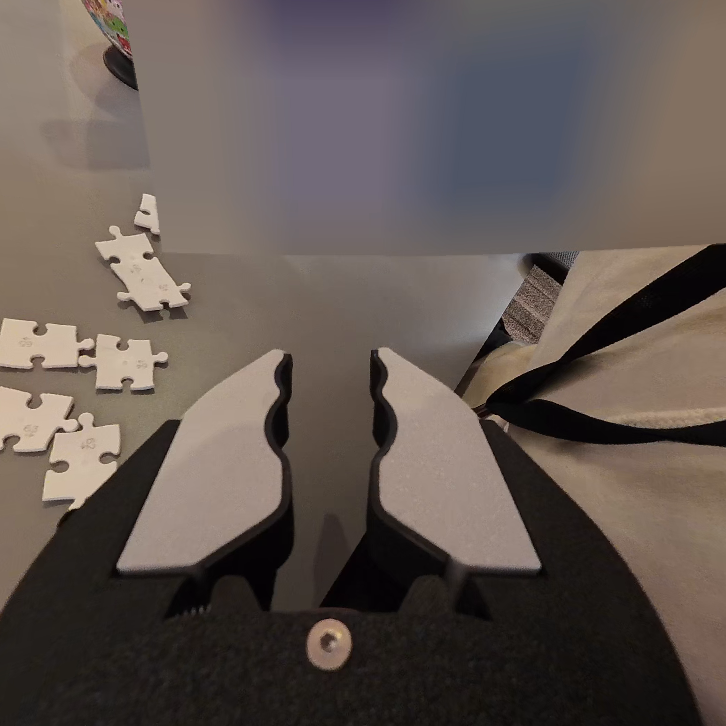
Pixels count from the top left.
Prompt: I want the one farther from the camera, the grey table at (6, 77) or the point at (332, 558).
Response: grey table at (6, 77)

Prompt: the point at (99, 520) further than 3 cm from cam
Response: yep

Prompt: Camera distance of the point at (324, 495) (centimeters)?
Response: 18.7

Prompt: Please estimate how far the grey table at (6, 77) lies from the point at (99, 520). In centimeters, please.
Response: 35.4

